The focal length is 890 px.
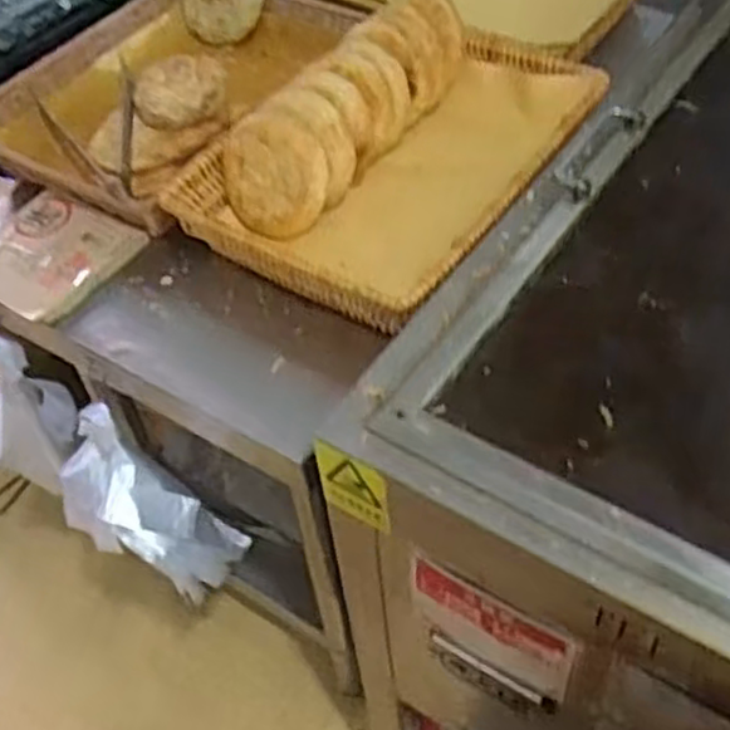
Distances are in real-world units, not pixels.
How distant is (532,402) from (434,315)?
0.110 m

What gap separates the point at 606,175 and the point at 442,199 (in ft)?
0.545

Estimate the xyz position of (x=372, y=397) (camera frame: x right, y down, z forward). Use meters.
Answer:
(0.006, 0.024, 0.652)

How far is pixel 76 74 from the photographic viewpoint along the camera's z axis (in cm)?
104.3

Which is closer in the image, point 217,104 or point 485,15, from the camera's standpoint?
point 217,104

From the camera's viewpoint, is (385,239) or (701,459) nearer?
(701,459)

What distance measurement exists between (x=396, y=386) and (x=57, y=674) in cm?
104.5

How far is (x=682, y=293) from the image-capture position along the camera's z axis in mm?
705

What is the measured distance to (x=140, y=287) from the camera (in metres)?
0.849

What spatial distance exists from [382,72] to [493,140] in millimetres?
135

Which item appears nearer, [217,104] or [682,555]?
[682,555]

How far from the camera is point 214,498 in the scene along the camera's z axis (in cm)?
118.7

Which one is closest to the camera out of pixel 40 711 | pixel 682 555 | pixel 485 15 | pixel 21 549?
pixel 682 555

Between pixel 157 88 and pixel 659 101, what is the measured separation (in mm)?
513

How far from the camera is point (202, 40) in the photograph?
43.08 inches

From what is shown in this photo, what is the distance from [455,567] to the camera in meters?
0.645

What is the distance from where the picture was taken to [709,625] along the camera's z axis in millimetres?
535

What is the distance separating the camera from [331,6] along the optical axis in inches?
41.31

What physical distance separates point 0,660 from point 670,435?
4.099ft

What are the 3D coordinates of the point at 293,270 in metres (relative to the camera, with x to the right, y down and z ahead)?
(-0.062, -0.082, 0.773)

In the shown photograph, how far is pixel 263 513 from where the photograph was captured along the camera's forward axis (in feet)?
3.949

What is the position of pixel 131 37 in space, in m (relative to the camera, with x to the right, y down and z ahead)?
(-0.283, -0.397, 1.084)

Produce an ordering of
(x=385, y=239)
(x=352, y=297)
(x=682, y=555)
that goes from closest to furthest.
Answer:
(x=682, y=555)
(x=352, y=297)
(x=385, y=239)
